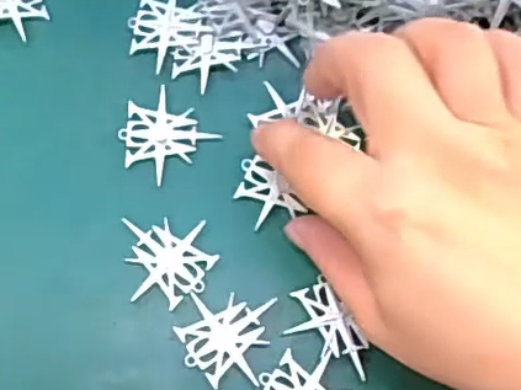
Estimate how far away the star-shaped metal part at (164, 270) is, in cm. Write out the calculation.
Edges: (125, 261), (218, 261)
True span ≈ 3.7 cm
Span in pixels = 218 - 125 = 93 px
Focal length ≈ 690 px
Depth = focal length * true span / span in pixels = 690 * 3.7 / 93 = 27.5 cm
